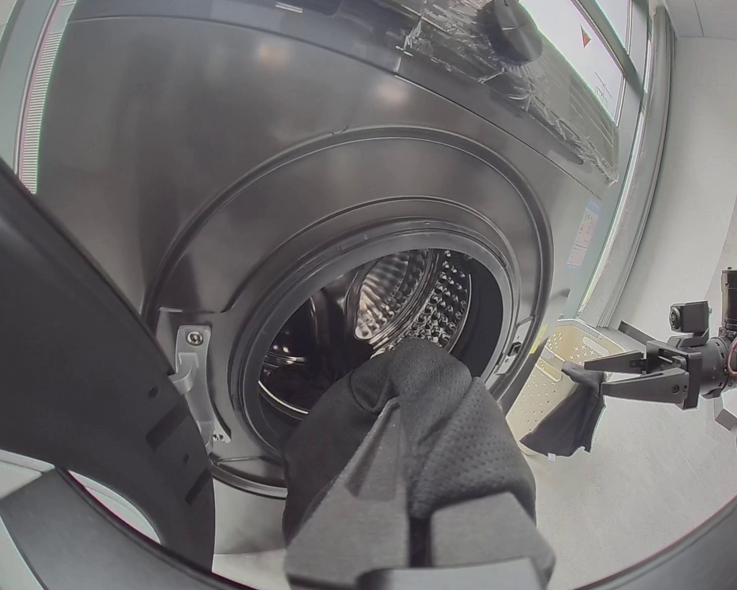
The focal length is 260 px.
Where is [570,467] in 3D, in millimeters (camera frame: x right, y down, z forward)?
(594, 571, 595)

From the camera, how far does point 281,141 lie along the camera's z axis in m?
0.128

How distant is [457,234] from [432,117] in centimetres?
9.7

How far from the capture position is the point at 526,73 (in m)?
0.139

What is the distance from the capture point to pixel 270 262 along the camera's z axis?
16.6 centimetres

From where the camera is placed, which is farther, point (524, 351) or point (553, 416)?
point (553, 416)

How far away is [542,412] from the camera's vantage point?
1.943 ft

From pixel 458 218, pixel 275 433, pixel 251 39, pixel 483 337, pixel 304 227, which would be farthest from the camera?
pixel 483 337

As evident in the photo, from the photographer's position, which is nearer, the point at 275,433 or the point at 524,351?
the point at 275,433

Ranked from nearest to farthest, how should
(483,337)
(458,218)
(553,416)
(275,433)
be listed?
(458,218), (275,433), (483,337), (553,416)

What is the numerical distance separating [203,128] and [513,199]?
0.812ft

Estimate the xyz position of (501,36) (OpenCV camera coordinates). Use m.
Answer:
(0.087, -0.182, 0.114)

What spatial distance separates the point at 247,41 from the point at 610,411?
148.1 centimetres

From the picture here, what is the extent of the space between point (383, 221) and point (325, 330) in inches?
15.85

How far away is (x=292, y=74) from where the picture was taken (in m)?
0.109

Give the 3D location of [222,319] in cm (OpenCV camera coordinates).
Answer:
(-10.0, 1.8, 17.3)

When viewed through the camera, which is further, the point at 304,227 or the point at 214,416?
the point at 214,416

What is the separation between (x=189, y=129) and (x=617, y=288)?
2.376 metres

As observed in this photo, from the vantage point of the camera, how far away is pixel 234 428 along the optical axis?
0.722ft

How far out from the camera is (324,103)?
0.404 ft

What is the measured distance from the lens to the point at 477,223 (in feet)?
0.704

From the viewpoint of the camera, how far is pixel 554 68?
15.0 cm

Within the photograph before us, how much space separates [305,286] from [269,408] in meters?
0.188
